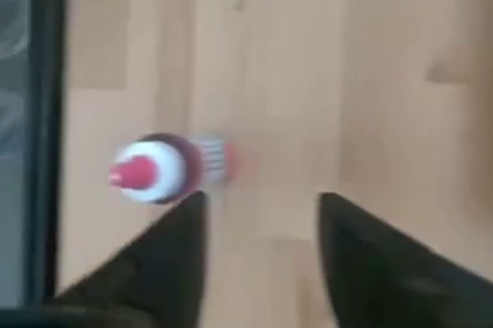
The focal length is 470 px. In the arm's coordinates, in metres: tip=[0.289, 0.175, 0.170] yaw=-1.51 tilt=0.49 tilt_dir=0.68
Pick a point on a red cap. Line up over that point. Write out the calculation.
Red cap: pixel (133, 172)
Spot straight below the gripper: (329, 183)
Offset right in the image ≈ -0.072 m
Offset up in the image ≈ 0.008 m
Image right, in the arm's axes = (cos(yaw), sin(yaw)) = (cos(-1.51), sin(-1.51)) = (0.061, -0.998)
Image up, in the arm's axes = (-sin(yaw), cos(yaw)) = (0.998, 0.061)
Move = offset right * image right + offset up * image up = -0.072 * (0.061, -0.998) + 0.008 * (0.998, 0.061) = (0.004, 0.072) m
Target = tip + move = (0.289, 0.175) + (0.004, 0.072) = (0.293, 0.247) m
Distance to move = sqrt(0.004^2 + 0.072^2) = 0.072 m
Lined up before moving (within 0.02 m)? 0.072 >= 0.02, so no
